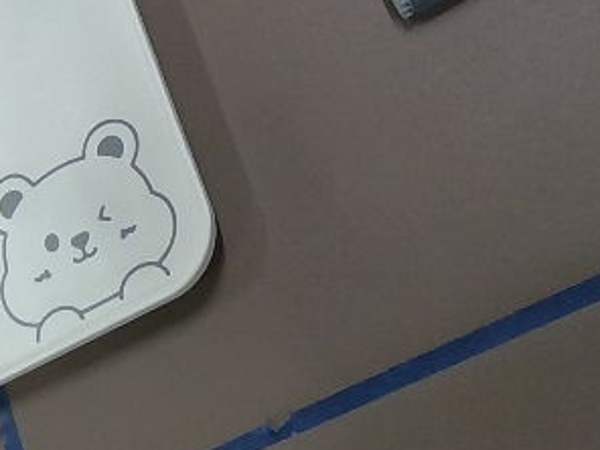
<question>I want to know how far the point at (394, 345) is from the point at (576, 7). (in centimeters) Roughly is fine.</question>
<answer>It comes to 16cm.</answer>
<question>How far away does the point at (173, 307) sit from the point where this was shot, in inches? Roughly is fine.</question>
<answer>It's 17in away.</answer>
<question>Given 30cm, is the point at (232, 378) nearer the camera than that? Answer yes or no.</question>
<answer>No</answer>
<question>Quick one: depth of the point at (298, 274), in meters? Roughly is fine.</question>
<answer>0.42m, roughly.</answer>
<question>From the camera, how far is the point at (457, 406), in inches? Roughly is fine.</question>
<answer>The camera is 15in from the point at (457, 406).</answer>
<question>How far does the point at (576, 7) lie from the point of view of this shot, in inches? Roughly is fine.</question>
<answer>The camera is 16in from the point at (576, 7).</answer>
